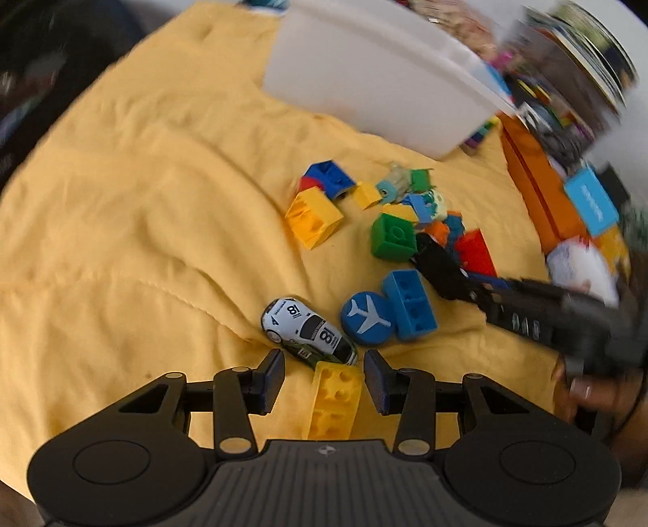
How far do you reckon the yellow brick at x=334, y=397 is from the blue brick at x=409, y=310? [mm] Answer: About 90 mm
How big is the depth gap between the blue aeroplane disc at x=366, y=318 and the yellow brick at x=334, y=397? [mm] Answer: About 52 mm
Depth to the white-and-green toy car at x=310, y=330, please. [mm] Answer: About 170 mm
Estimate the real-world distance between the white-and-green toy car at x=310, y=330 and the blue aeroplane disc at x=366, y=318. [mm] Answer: About 48 mm
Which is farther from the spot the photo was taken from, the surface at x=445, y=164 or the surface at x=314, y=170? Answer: The surface at x=445, y=164
